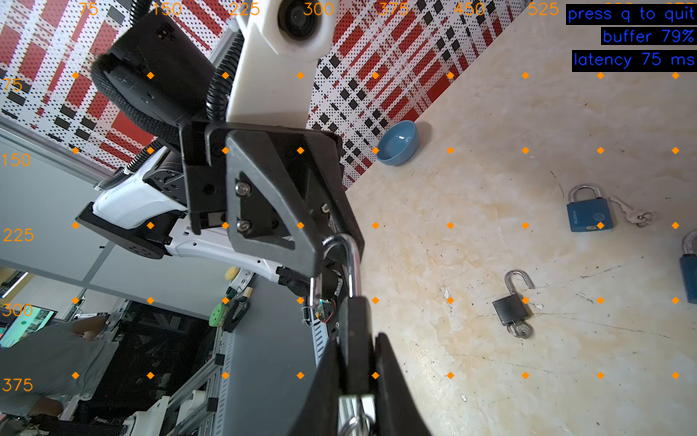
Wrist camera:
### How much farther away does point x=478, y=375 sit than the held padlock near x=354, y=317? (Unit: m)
0.223m

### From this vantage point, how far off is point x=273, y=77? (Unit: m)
0.135m

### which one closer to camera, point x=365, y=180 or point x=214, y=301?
point x=365, y=180

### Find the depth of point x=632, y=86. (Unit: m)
0.343m

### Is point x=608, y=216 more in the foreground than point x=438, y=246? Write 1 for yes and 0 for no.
1

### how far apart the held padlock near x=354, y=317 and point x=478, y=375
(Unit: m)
0.316m

